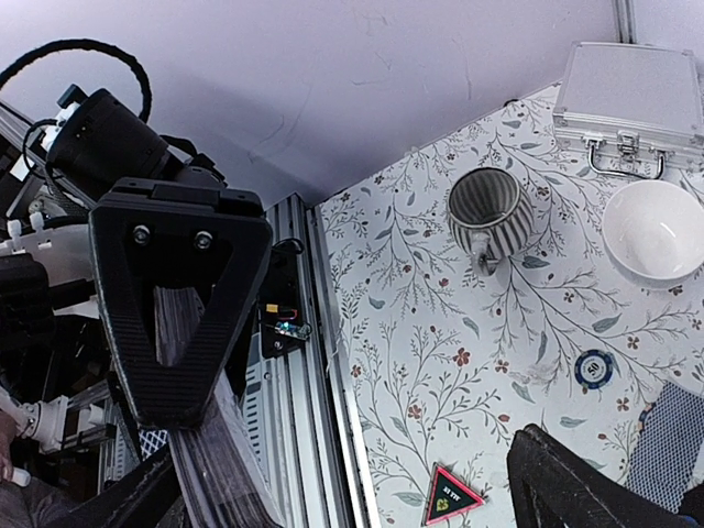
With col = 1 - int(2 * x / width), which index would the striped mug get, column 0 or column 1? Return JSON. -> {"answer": "column 0"}
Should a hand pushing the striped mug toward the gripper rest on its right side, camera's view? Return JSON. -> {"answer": "yes"}
